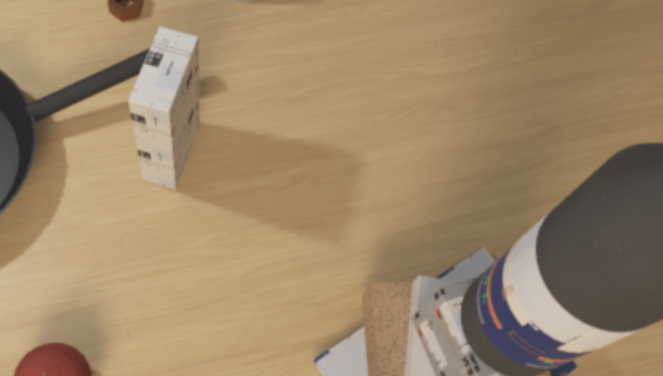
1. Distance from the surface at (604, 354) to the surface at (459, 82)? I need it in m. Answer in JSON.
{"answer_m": 0.350}
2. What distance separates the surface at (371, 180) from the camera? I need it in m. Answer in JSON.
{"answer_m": 0.877}
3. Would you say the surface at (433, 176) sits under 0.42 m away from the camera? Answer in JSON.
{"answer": false}
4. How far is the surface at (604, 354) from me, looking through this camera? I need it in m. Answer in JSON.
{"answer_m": 0.837}
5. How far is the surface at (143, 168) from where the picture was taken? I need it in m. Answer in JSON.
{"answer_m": 0.802}
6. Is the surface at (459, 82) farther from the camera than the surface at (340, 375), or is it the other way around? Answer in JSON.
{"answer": "surface at (459, 82)"}
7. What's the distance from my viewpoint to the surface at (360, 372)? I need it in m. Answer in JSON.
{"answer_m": 0.774}
